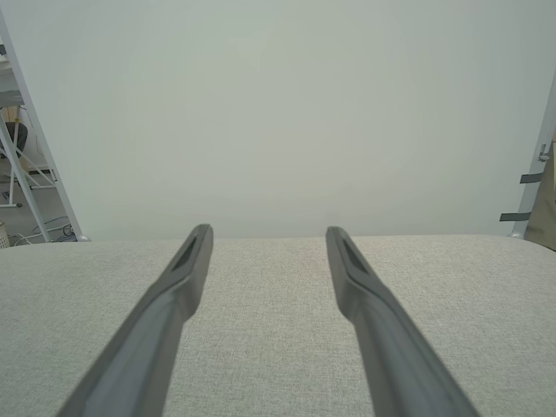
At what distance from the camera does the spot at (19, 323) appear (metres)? Looks like 0.322 metres.
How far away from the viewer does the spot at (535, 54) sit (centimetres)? Roughly 54.6 centimetres.
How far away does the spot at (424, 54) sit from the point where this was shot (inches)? The camera is 22.3 inches from the spot at (424, 54).
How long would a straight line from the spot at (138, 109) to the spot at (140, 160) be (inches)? 5.1 inches or so.
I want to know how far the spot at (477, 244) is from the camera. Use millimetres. The depth is 460 millimetres.
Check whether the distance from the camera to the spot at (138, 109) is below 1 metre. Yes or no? Yes.
